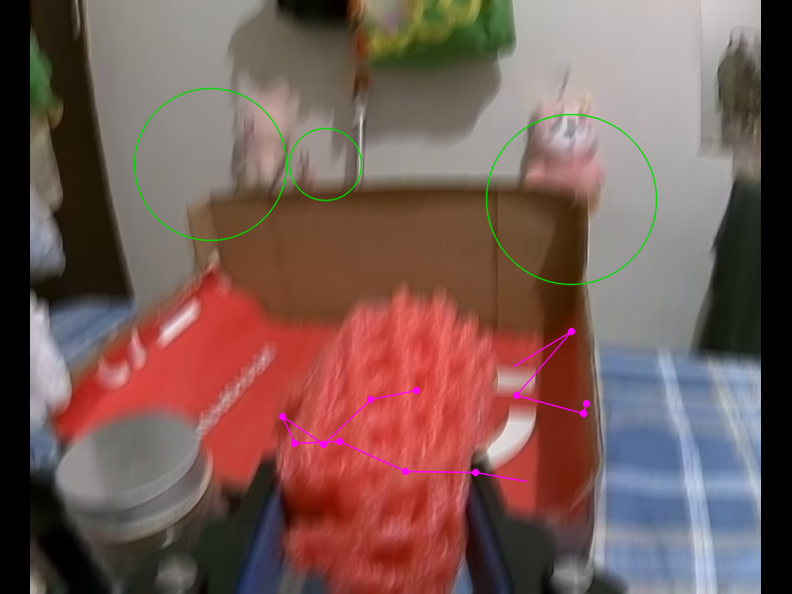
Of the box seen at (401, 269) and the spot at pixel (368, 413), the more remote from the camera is the box seen at (401, 269).
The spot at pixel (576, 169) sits 111.9cm from the camera.
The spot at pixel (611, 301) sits 129.4cm from the camera.
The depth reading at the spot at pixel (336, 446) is 9.5cm.
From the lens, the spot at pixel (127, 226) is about 166.1cm away.
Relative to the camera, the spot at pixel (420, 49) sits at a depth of 103.8cm.
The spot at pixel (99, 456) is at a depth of 16.2cm.
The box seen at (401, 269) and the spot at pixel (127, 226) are 150.4cm apart.
